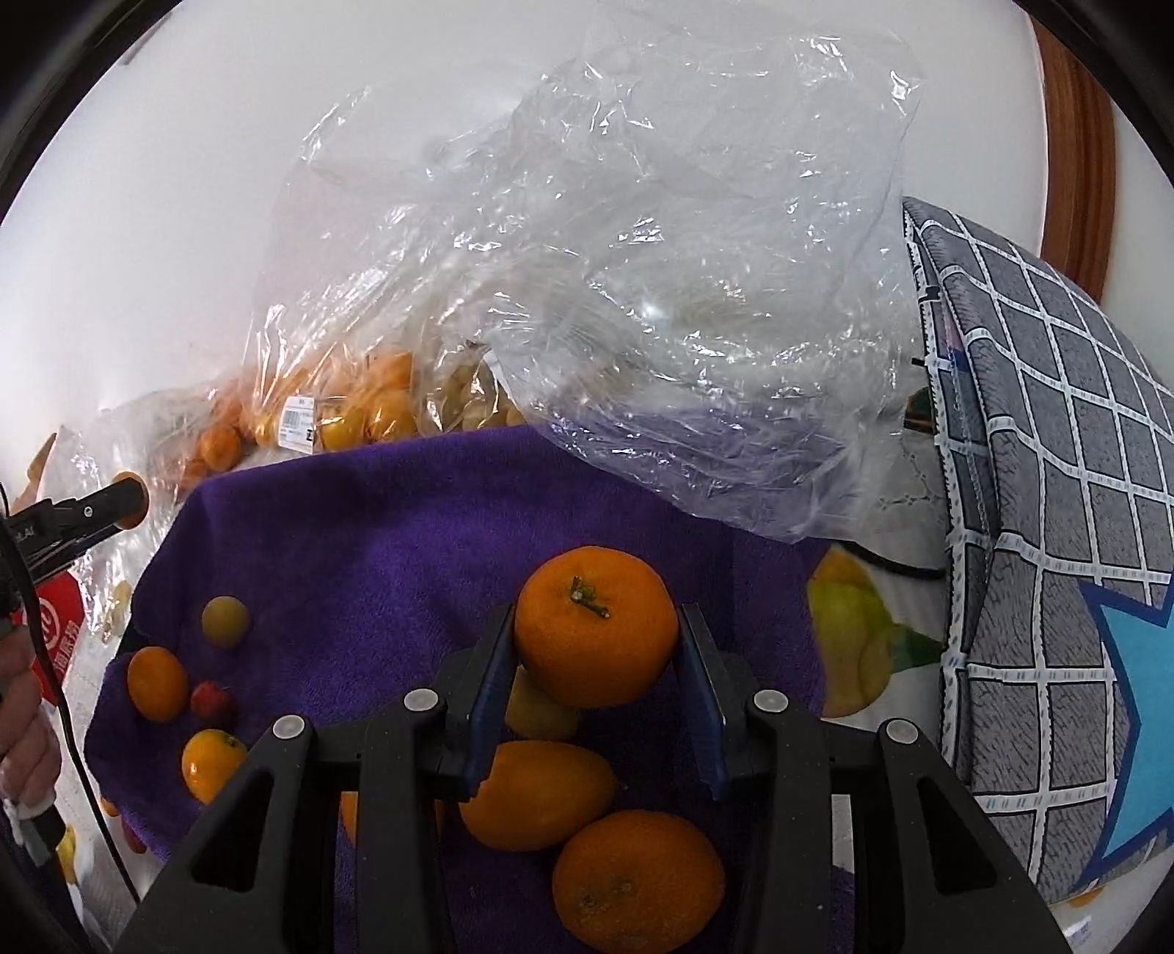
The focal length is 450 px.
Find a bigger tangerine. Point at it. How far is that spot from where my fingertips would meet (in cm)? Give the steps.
Where the fingertips would meet: pixel (598, 625), depth ≈ 12.9 cm
Bigger tangerine: pixel (596, 635), depth ≈ 9.8 cm
Ahead = object depth - fingertip depth = 9.8 - 12.9 = -3.1 cm
Right of the fingertips ≈ -0.1 cm
Down from the fingertips ≈ -0.6 cm
Distance = sqrt(ahead^2 + right^2 + down^2) = sqrt((-3.1)^2 + (-0.1)^2 + (-0.6)^2) = 3.2 cm
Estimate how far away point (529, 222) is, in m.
0.187
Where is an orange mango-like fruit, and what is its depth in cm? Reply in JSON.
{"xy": [536, 793], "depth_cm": 9.2}
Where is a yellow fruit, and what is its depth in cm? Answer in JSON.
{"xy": [540, 709], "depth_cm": 11.2}
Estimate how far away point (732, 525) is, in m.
0.131
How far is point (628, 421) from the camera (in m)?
0.160
